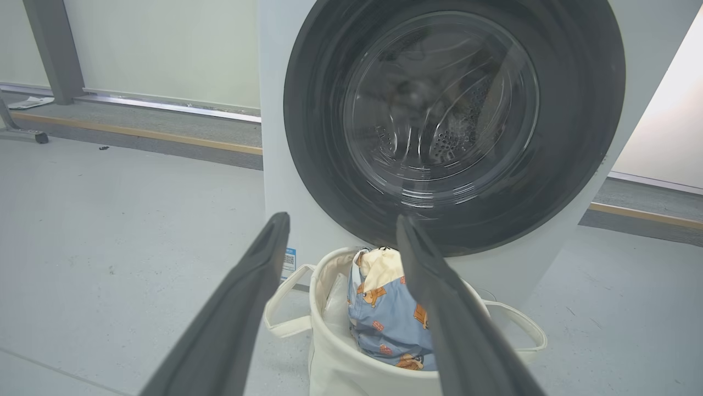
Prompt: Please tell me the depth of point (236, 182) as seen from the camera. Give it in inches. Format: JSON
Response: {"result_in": 47.6}

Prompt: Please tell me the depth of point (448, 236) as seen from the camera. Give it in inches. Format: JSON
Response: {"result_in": 19.2}

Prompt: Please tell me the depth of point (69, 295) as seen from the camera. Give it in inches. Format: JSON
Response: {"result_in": 24.4}

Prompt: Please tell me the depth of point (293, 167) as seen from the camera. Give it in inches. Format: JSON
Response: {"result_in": 21.1}

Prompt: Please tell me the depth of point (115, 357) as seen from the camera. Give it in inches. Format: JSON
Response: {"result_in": 20.2}

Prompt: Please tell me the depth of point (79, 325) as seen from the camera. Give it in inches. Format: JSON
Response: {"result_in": 22.0}

